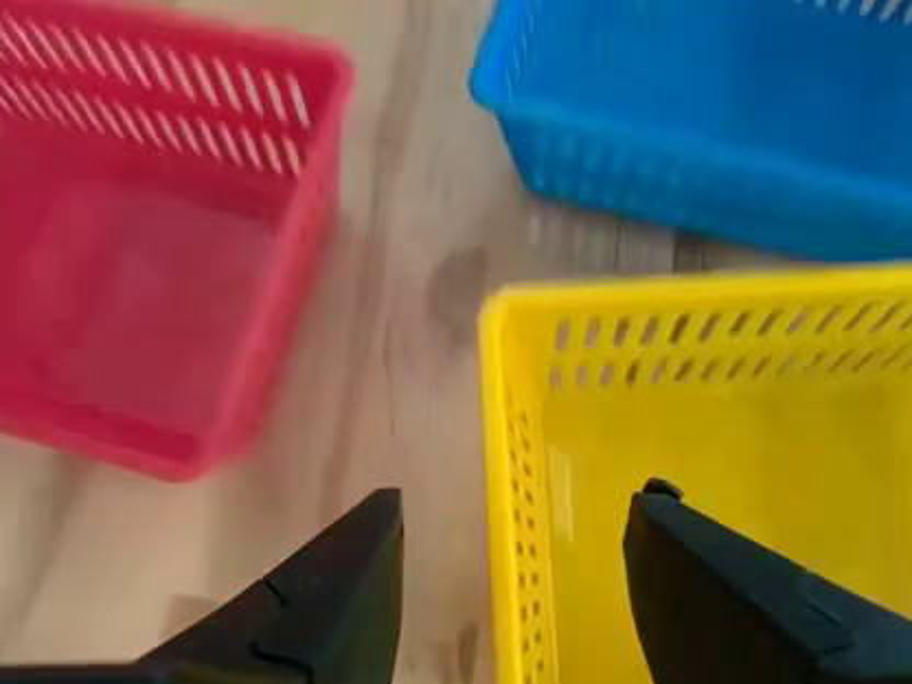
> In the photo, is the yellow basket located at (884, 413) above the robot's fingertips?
yes
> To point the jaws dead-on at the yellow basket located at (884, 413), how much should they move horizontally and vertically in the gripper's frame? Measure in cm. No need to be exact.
11 to the right, then 2 down
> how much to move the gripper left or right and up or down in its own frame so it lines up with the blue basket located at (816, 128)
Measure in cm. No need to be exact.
10 to the right, then 6 up
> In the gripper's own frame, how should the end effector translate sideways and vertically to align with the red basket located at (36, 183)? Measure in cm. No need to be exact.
15 to the left, then 4 up
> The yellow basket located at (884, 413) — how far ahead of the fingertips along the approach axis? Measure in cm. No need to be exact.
9
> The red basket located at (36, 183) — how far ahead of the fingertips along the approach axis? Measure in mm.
146
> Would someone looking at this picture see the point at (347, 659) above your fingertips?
no
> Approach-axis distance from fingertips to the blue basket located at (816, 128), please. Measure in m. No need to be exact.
0.14
